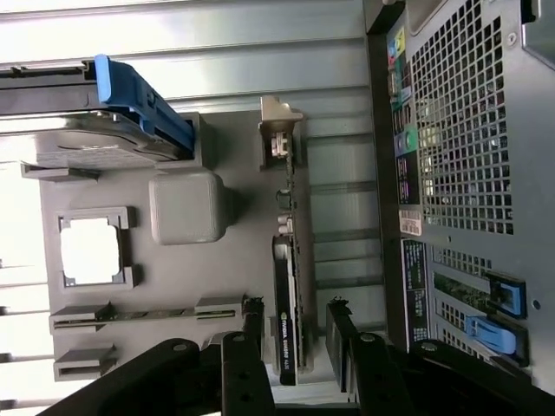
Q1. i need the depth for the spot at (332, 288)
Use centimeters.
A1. 28.7 cm.

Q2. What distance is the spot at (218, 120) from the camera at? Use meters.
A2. It's about 0.276 m away.

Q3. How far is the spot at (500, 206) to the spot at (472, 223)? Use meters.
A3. Around 0.025 m.

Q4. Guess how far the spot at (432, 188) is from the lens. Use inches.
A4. That's 8.5 in.

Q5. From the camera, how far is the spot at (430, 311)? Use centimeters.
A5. Depth: 27.0 cm.

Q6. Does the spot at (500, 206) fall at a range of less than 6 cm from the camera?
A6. No

